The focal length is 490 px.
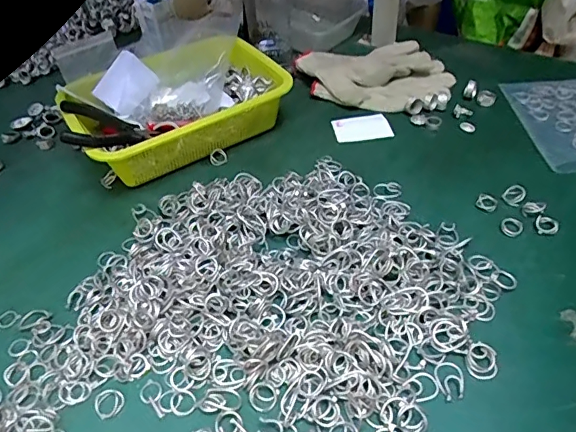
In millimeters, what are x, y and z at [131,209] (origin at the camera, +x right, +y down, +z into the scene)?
(-184, -8, 576)

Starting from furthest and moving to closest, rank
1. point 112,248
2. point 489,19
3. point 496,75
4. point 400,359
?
point 489,19, point 496,75, point 112,248, point 400,359

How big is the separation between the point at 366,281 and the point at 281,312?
0.08 meters

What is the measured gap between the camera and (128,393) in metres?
0.41

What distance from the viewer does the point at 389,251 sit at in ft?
1.54

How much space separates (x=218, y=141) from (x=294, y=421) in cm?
37.2

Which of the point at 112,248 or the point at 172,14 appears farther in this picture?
the point at 172,14

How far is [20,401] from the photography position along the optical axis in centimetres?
40.7

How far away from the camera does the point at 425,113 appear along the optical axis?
2.222 ft

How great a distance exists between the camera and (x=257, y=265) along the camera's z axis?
47.7cm

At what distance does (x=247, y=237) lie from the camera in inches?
20.06

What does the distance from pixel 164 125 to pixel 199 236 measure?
19.0 cm

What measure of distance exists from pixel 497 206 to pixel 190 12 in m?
0.59

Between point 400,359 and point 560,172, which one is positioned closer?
point 400,359

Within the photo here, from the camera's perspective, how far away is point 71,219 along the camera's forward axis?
1.877ft

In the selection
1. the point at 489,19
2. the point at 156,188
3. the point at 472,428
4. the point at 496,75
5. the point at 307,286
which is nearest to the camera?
the point at 472,428

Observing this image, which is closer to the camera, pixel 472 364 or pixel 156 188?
pixel 472 364

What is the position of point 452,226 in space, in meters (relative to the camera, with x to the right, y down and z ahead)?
(0.171, 0.011, 0.510)

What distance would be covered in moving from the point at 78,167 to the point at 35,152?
78mm

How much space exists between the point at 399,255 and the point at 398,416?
0.499 feet

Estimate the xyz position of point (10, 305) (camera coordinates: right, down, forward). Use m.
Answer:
(-0.272, 0.088, 0.480)

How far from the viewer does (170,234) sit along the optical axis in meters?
0.52

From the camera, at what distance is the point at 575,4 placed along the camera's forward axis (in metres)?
1.48
